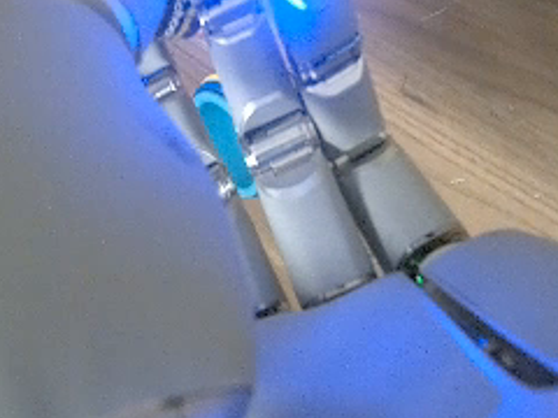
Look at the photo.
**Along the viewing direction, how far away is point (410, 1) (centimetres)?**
26.3

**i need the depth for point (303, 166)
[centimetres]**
13.2

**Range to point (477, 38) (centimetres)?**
24.7

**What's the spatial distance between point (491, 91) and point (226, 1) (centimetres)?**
16.8

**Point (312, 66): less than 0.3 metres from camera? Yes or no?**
Yes

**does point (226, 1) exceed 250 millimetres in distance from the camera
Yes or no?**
No

